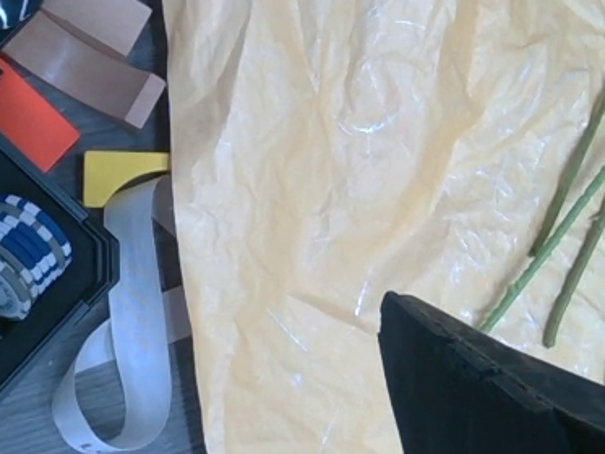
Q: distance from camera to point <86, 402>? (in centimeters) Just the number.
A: 31.7
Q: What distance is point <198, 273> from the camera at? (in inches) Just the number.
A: 12.1
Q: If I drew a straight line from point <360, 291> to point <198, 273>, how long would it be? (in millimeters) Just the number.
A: 90
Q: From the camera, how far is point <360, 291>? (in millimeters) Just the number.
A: 358
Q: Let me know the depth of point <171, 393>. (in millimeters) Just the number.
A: 315
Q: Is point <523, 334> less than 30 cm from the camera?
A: no
